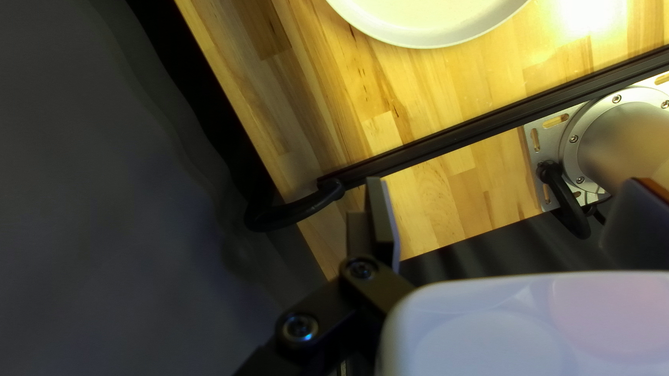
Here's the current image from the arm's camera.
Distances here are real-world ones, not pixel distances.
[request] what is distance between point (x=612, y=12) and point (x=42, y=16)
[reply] Approx. 53.0 centimeters
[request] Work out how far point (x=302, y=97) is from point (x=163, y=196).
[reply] Approx. 17.8 centimeters
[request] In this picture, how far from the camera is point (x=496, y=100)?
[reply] Approx. 43.4 centimeters
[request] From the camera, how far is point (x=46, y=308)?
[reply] Approx. 27.8 centimeters
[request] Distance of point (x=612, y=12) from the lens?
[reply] Approx. 39.8 centimeters
